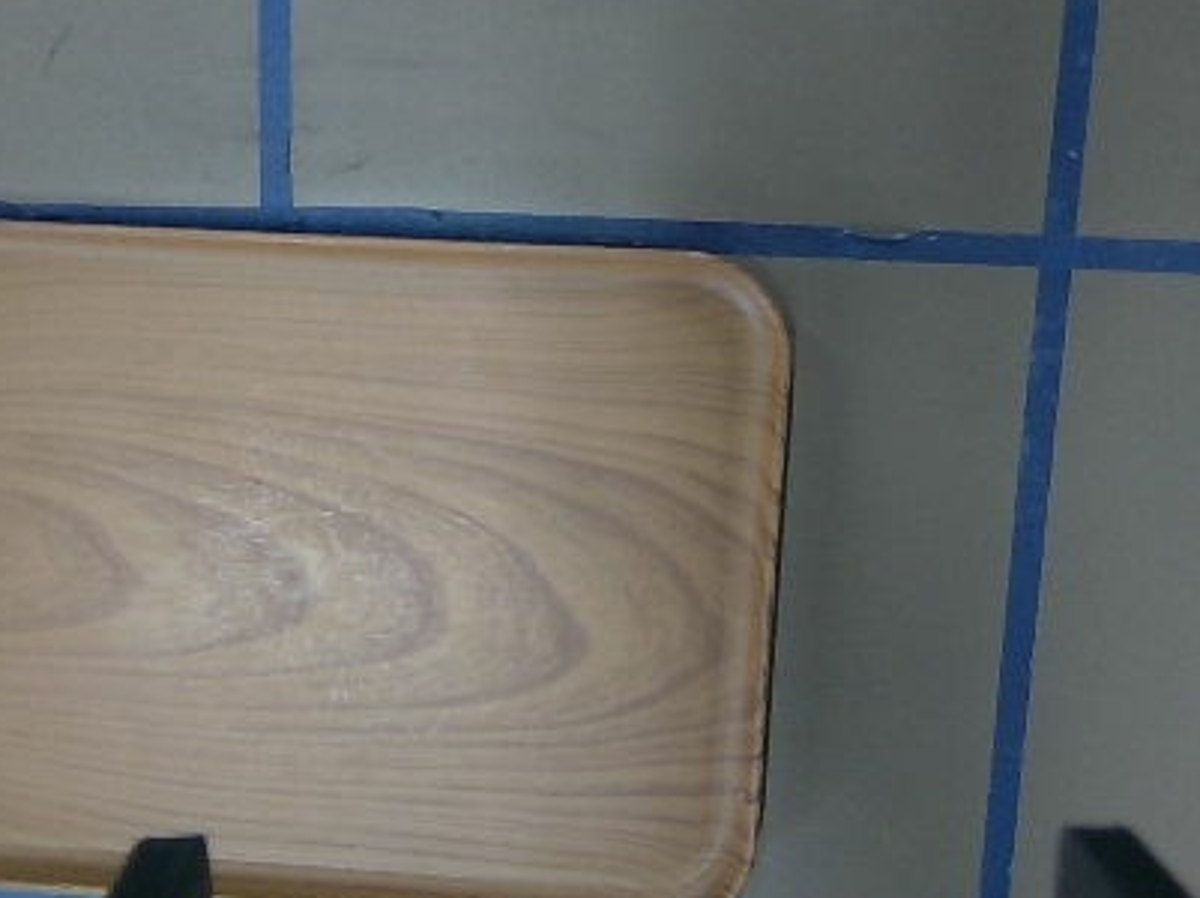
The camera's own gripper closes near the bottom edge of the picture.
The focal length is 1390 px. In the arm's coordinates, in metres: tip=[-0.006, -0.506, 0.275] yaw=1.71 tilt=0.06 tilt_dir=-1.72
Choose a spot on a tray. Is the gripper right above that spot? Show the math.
Tray: pixel (339, 558)
Where the gripper would land: (614, 462)
Error right in the picture ≈ -0.091 m
Error up in the picture ≈ -0.032 m
Picture right, in the arm's axes = (cos(yaw), sin(yaw)) = (cos(1.71), sin(1.71)) = (-0.139, 0.990)
Picture up, in the arm's axes = (-sin(yaw), cos(yaw)) = (-0.990, -0.139)
Move = error right × picture right + error up × picture up = -0.091 × (-0.139, 0.990) + (-0.032) × (-0.990, -0.139) = (0.044, -0.086) m
Target = tip + move = (-0.006, -0.506) + (0.044, -0.086) = (0.038, -0.592) m
Distance to move = √(0.044² + (-0.086)²) = 0.097 m
Lined up (within 0.02 m)? 0.097 ≥ 0.02, so no
